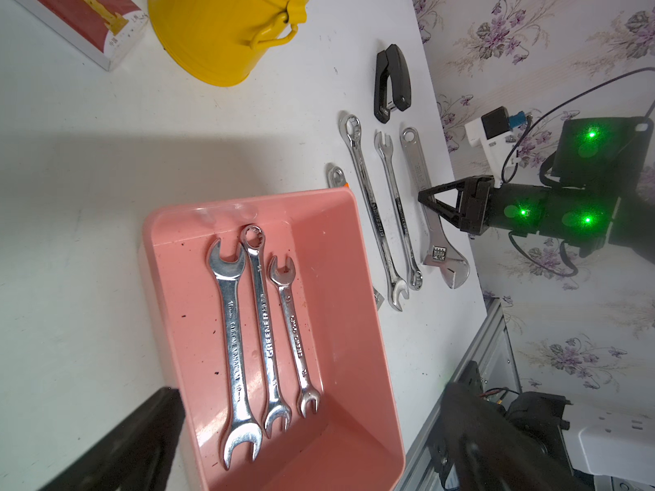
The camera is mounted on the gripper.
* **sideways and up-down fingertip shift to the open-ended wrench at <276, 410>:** 3.5 centimetres to the left, 15.0 centimetres down
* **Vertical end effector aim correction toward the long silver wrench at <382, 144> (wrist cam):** Up
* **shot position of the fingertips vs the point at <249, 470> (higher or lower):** Higher
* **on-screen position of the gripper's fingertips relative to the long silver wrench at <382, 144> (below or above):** Below
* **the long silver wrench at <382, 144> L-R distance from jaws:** 10.2 centimetres to the right
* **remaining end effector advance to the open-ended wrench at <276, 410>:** 9.4 centimetres
